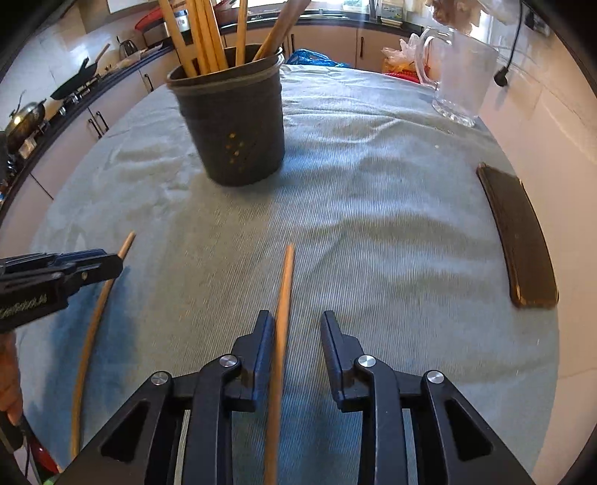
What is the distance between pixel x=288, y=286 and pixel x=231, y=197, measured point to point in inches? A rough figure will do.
3 inches
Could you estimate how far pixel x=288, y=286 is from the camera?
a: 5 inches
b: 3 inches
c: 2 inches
a
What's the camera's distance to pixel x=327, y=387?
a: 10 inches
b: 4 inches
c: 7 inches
b
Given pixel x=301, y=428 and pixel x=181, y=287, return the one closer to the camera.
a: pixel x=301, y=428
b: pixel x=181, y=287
a
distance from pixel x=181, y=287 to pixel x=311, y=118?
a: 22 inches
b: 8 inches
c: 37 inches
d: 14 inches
b
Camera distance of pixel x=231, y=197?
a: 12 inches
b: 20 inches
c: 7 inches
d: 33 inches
c
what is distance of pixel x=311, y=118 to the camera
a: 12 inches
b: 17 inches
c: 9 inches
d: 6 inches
c
